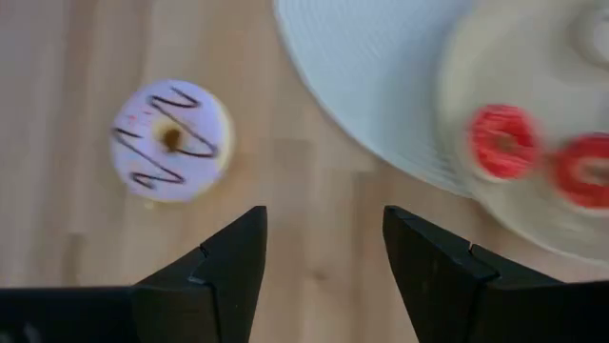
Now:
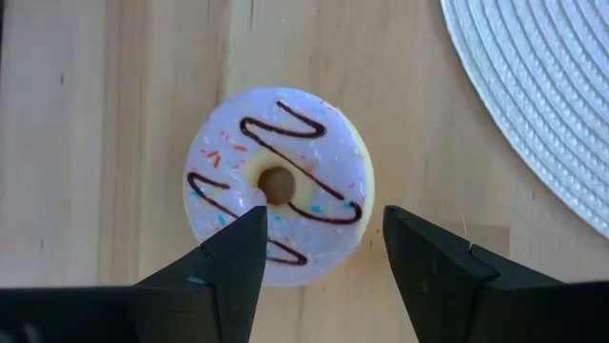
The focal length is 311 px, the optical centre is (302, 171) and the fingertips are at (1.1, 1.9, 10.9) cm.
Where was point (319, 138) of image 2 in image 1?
[196, 108]
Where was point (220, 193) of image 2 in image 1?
[134, 141]
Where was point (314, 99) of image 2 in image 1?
[194, 86]
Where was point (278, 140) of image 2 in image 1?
[171, 109]
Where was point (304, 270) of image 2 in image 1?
[183, 187]
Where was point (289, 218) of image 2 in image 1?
[175, 155]
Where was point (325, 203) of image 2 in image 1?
[196, 145]
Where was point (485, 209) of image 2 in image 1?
[297, 133]
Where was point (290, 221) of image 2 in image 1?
[175, 157]
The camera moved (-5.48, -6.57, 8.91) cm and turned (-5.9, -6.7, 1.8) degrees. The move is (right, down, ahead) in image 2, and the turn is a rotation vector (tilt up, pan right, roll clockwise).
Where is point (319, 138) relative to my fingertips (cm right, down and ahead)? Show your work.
In image 1: (196, 108)
Lens distortion: small
Without the rotation = (196, 108) rotated by (5.9, 6.7, -1.8) degrees = (231, 79)
Disparity in x = 231 - 319 = -88 px
Pixels from centre = 231 - 302 = -71 px
Depth = (focal length * move right - pixels from centre * move ahead) / disparity = (311 * (-5.48) - (-71) * 8.91) / (-88) = (-1704.28 - (-632.61)) / (-88) = -1071.67 / (-88) = 12.2 cm
Right of the camera = (x - centre x) * depth / focal length = (319 - 302) * 12.2 / 311 = 0.7 cm
Down from the camera = (y - centre y) * depth / focal length = (138 - 171) * 12.2 / 311 = -1.3 cm
Offset = (right, down, depth) - fingertips = (0.7, -1.3, 12.2) - (1.1, 1.9, 10.9) = (-0.4, -3.2, 1.3) cm
Would the fingertips close on that exact spot? no
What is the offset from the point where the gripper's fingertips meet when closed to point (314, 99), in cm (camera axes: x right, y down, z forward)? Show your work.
In image 1: (194, 86)
Lens distortion: small
Without the rotation = (194, 86) rotated by (5.9, 6.7, -1.8) degrees = (227, 57)
Disparity in x = 227 - 314 = -87 px
Pixels from centre = 227 - 302 = -75 px
Depth = (focal length * move right - pixels from centre * move ahead) / disparity = (311 * (-5.48) - (-75) * 8.91) / (-87) = (-1704.28 - (-668.25)) / (-87) = -1036.03 / (-87) = 11.9 cm
Right of the camera = (x - centre x) * depth / focal length = (314 - 302) * 11.9 / 311 = 0.5 cm
Down from the camera = (y - centre y) * depth / focal length = (99 - 171) * 11.9 / 311 = -2.8 cm
Offset = (right, down, depth) - fingertips = (0.5, -2.8, 11.9) - (1.1, 1.9, 10.9) = (-0.6, -4.7, 1.0) cm
Would the fingertips close on that exact spot? no
